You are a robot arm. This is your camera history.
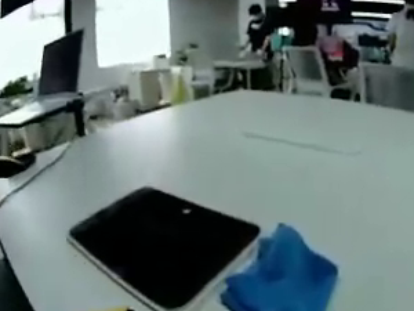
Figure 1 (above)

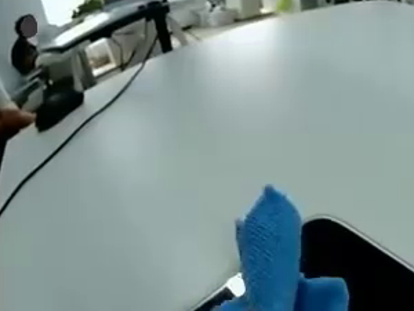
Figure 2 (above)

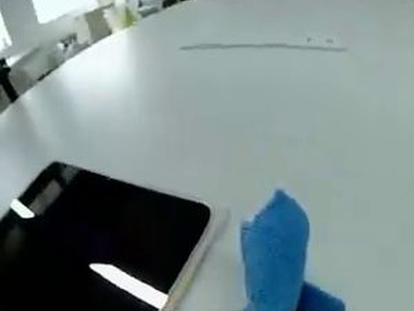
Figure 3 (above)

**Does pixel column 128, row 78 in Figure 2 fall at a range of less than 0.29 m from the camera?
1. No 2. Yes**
1

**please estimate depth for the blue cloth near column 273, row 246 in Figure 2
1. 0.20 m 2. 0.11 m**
2

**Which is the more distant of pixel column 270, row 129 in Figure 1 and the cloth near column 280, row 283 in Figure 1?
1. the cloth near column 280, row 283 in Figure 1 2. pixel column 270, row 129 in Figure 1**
2

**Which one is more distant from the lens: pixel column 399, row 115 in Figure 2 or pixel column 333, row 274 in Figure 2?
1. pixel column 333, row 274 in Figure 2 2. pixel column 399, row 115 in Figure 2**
2

